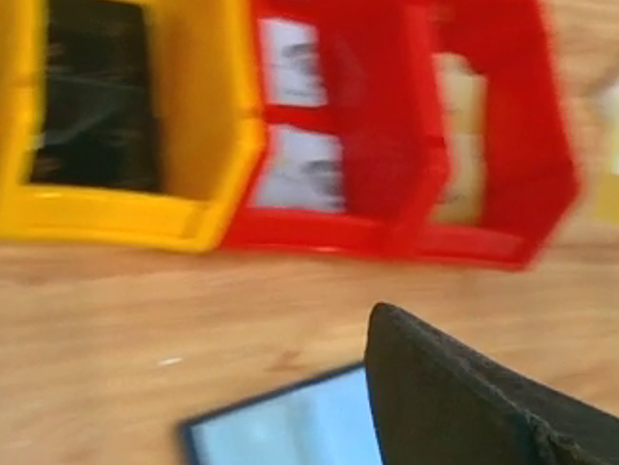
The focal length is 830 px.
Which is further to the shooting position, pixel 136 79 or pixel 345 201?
pixel 345 201

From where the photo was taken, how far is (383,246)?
49.0 centimetres

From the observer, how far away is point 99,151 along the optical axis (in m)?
0.420

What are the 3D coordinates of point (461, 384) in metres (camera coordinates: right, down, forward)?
(0.019, 0.020, 0.115)

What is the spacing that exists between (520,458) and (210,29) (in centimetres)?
35.7

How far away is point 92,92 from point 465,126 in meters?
0.272

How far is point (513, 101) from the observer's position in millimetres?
581

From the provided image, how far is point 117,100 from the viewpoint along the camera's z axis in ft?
1.431

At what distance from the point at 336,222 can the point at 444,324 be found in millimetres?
136

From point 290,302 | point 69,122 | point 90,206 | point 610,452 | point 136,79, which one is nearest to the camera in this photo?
point 610,452

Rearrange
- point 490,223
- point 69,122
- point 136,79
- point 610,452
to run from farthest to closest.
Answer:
point 490,223
point 136,79
point 69,122
point 610,452

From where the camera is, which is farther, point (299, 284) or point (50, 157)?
point (299, 284)

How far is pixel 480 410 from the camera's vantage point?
10.8 centimetres

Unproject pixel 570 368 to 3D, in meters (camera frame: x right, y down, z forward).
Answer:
(0.176, 0.095, 0.622)

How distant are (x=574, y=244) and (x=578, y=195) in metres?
0.124

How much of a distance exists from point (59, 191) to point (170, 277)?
9.6cm

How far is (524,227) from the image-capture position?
1.847 feet

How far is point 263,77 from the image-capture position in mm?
415

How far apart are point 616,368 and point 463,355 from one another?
1.863ft

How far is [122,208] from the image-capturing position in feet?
1.264

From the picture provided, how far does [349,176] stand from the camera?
20.36 inches

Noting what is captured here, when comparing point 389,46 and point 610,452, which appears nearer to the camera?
point 610,452

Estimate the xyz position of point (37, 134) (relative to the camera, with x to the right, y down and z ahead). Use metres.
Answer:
(-0.137, -0.050, 0.399)
